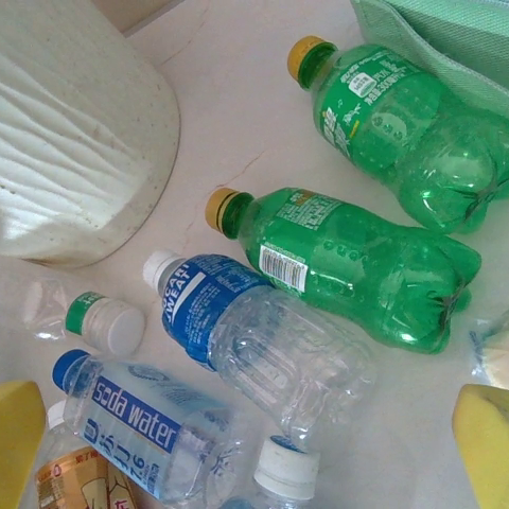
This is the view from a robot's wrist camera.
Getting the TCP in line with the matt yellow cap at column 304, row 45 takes 3.6 centimeters right and 7.3 centimeters up.
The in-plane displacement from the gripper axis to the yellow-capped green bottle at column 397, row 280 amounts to 6.7 centimeters right and 2.2 centimeters down.
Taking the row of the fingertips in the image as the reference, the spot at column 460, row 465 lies below it.
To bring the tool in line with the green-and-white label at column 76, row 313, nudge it left.
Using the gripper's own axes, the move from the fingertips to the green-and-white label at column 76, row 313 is 13.0 centimeters left, 11.1 centimeters down and 19.4 centimeters forward.
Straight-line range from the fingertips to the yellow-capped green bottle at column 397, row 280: 11.7 centimeters.
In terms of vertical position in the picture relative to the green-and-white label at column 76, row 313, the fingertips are further down.
